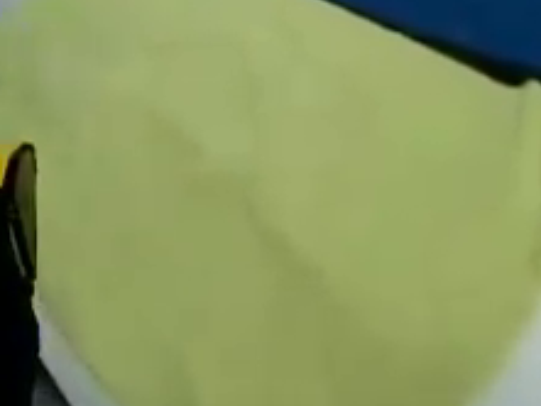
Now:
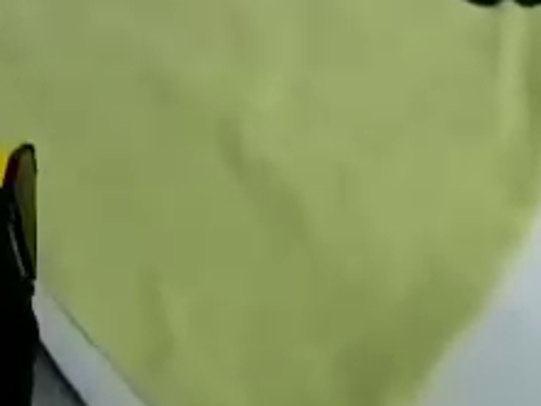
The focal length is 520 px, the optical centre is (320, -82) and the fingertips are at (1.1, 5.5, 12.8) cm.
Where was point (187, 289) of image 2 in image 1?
[205, 352]
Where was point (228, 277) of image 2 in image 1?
[246, 341]
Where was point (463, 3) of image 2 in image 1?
[488, 82]
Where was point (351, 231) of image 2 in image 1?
[370, 302]
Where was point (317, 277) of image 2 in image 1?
[332, 344]
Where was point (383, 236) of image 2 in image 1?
[401, 308]
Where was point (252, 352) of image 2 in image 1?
out of view
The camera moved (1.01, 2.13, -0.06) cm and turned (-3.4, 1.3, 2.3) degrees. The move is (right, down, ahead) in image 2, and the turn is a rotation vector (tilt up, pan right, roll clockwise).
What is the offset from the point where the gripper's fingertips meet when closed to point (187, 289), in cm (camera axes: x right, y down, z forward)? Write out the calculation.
Match in image 1: (205, 352)
Lens distortion: too large to triangulate
Depth by eye ≈ 15.1 cm
Right of the camera ≈ -4.9 cm
Down from the camera ≈ 13.7 cm
From the fingertips = (right, down, depth) - fingertips = (-4.9, 13.7, 15.1) - (1.1, 5.5, 12.8) = (-6.0, 8.2, 2.3) cm
Between the fingers? no
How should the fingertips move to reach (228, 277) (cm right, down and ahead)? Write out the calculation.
Match in image 1: (246, 341)
Lens distortion: too large to triangulate
Depth by eye ≈ 15.4 cm
Right of the camera ≈ -3.3 cm
Down from the camera ≈ 13.1 cm
From the fingertips = (right, down, depth) - fingertips = (-3.3, 13.1, 15.4) - (1.1, 5.5, 12.8) = (-4.4, 7.6, 2.6) cm
Between the fingers? no
